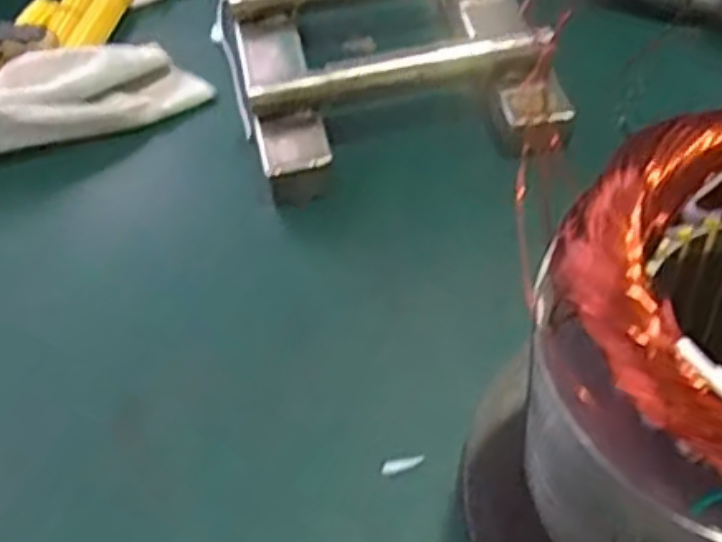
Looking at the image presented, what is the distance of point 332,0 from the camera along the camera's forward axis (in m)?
0.58

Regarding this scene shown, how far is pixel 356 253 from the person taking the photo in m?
0.51

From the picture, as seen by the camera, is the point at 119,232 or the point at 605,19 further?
the point at 605,19

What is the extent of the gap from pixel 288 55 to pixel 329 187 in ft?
0.31

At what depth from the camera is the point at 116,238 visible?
50.9cm

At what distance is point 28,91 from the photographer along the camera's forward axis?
0.53 m

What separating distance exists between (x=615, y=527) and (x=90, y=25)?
0.47 metres

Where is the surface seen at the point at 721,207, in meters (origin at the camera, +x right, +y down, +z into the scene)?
(0.124, -0.022, 0.311)

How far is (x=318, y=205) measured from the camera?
1.715ft

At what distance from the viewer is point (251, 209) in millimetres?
525

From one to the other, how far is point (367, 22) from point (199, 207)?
0.17m

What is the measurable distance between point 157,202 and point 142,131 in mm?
60

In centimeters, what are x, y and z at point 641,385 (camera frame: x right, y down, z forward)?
(8.3, 3.4, 26.9)

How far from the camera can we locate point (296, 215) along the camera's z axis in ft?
1.71

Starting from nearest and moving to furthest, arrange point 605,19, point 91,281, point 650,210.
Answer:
point 650,210 → point 91,281 → point 605,19

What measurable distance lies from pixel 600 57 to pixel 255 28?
22.6 cm

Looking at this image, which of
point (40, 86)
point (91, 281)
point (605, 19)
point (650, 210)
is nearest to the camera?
point (650, 210)

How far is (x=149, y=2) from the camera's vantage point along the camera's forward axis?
643mm

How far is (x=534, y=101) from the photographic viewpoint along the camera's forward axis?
1.705ft

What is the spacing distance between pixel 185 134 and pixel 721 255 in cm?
34.5

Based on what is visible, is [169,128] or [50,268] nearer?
[50,268]

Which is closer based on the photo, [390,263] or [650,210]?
[650,210]

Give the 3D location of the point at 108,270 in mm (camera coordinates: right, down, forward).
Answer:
(-135, -1, 492)
